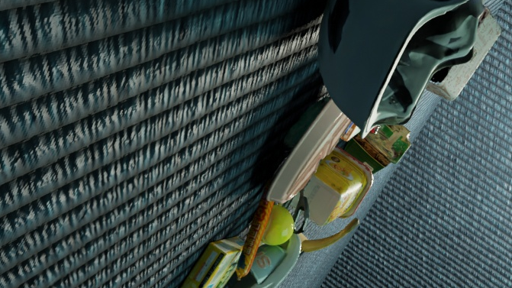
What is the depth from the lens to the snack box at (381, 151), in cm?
151.2
